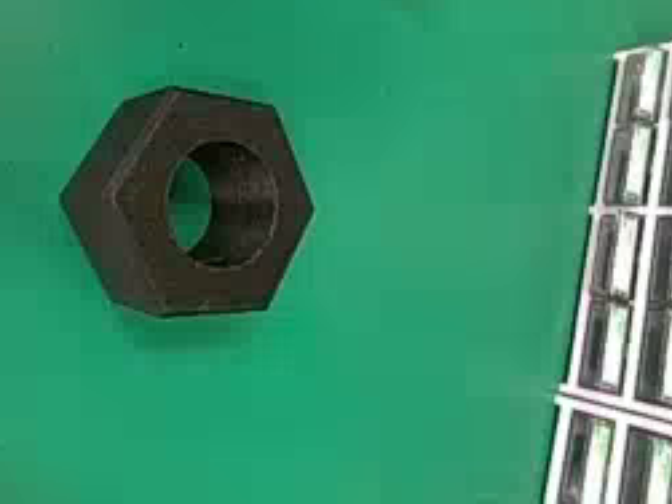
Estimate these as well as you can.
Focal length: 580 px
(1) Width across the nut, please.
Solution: Looks like 101 mm.
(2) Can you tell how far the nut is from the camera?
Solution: 202 mm from the camera.
